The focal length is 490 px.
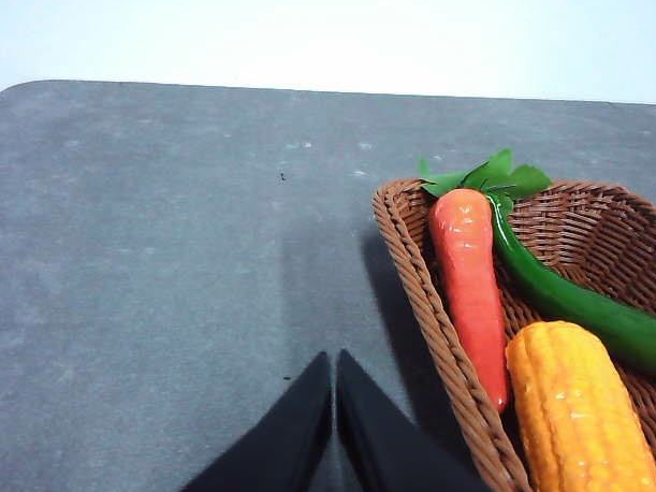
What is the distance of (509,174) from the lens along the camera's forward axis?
331 millimetres

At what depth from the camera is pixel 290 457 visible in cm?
7.8

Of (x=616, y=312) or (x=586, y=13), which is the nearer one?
(x=616, y=312)

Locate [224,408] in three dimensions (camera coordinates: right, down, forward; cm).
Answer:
(-5.3, 8.3, 25.2)

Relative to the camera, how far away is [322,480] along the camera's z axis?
0.740 ft

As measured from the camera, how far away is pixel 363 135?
0.586 metres

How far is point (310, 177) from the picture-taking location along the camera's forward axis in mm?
481

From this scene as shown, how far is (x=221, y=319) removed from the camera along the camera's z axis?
1.006ft

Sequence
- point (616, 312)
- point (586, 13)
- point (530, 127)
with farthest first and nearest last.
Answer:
1. point (586, 13)
2. point (530, 127)
3. point (616, 312)

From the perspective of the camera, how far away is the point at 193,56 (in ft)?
2.227

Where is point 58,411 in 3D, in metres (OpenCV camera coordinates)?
(-0.133, 0.082, 0.245)

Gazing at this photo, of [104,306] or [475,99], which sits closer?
[104,306]

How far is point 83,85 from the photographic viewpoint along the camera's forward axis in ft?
2.204

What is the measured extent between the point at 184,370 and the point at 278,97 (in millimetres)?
501

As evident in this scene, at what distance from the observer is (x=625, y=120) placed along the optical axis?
2.307ft

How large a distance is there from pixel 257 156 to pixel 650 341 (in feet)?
1.266

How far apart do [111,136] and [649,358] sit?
0.515 meters

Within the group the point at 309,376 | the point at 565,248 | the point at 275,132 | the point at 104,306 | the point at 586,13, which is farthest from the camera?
the point at 586,13

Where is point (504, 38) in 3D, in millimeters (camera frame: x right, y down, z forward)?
(255, -302, 705)

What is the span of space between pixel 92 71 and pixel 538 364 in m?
0.686

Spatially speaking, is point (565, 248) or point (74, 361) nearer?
point (74, 361)

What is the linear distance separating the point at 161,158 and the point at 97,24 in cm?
28.2

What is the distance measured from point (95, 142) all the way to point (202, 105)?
6.36 inches
